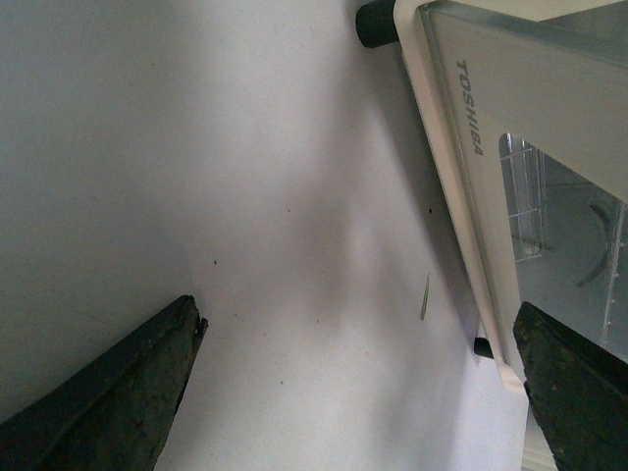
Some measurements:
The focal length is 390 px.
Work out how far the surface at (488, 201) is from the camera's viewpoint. 18.6 cm.
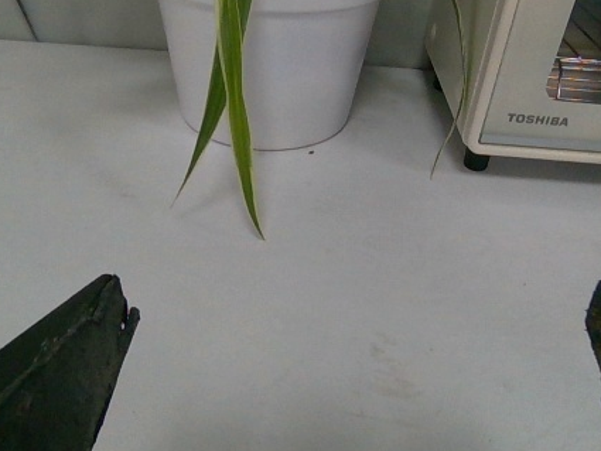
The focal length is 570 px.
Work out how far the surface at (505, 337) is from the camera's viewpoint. 28.6 cm.
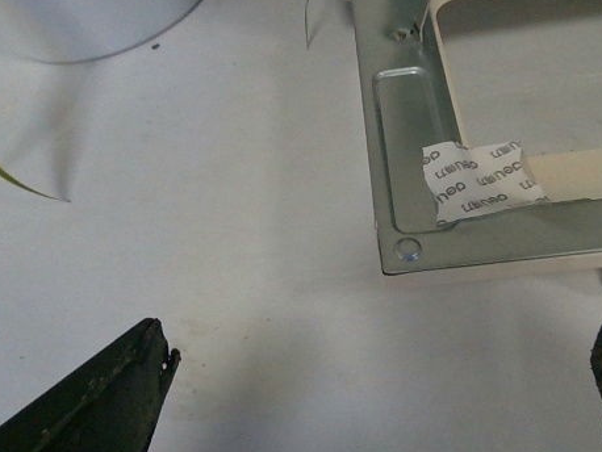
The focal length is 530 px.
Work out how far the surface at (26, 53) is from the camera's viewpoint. 30.4 cm.
